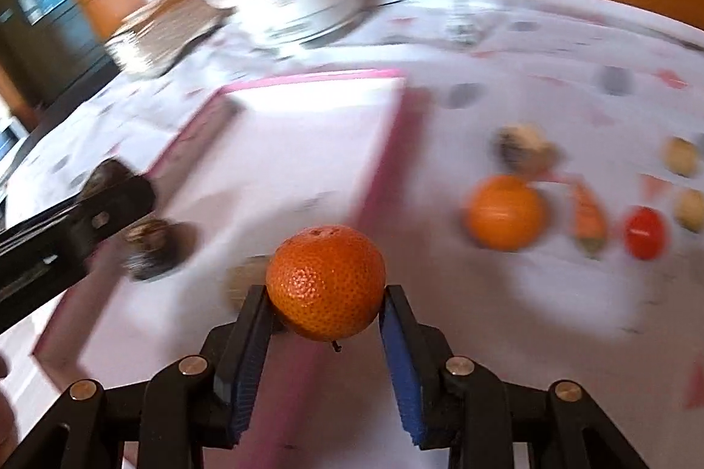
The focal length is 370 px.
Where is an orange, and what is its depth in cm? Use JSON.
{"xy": [327, 273], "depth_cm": 10.9}
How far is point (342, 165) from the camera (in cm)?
26.0
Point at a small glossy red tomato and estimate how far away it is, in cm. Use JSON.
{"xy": [644, 232], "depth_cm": 14.3}
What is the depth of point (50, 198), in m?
0.403
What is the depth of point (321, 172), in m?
0.262
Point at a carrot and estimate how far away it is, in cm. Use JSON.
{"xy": [587, 213], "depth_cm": 16.5}
